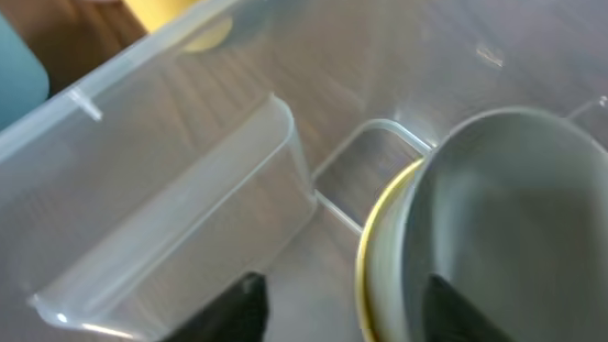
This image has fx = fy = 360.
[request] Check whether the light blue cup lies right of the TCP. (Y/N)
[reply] N.
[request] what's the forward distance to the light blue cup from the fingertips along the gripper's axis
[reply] Approximately 12 cm.
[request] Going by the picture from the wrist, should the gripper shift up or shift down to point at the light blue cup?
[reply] Direction: up.
